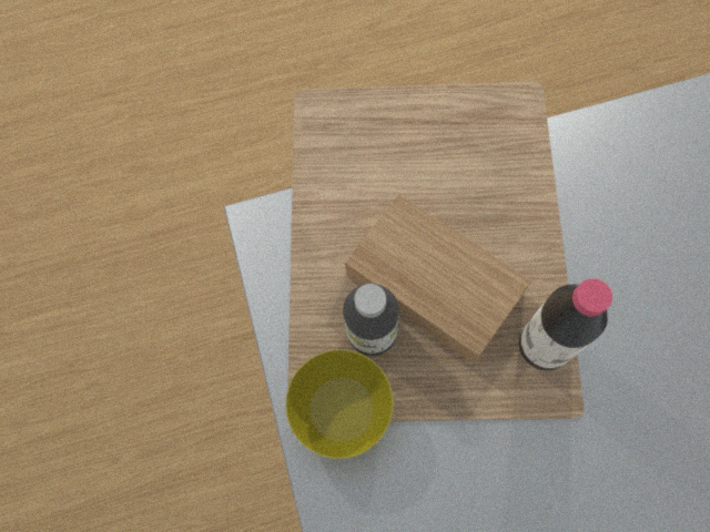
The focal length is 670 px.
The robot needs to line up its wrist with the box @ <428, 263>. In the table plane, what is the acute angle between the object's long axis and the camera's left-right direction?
37 deg.
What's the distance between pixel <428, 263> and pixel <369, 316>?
12.6 centimetres.
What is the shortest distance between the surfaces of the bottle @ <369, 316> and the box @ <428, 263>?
0.8 centimetres.
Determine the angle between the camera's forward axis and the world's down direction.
20 deg.
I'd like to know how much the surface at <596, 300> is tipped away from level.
0 deg.
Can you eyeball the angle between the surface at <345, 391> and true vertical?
90 deg.
